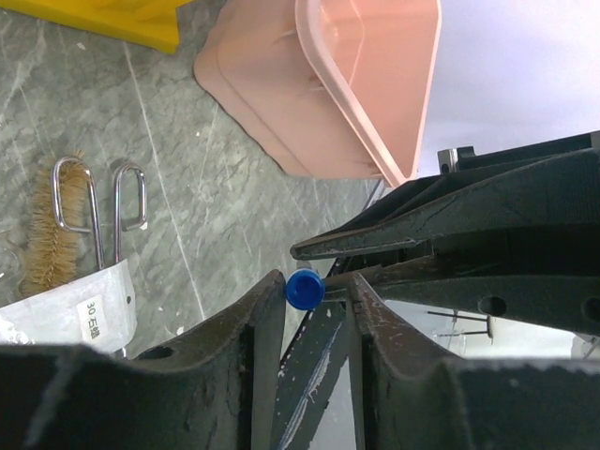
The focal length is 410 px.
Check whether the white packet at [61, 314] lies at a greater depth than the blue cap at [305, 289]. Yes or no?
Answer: Yes.
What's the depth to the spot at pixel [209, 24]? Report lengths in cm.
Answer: 38.2 centimetres.
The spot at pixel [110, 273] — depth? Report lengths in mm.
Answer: 283 millimetres.
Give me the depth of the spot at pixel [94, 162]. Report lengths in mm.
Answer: 294 millimetres.
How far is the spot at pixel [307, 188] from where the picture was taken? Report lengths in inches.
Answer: 20.0 inches.
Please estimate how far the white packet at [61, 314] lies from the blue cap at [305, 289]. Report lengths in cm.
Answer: 18.5 centimetres.
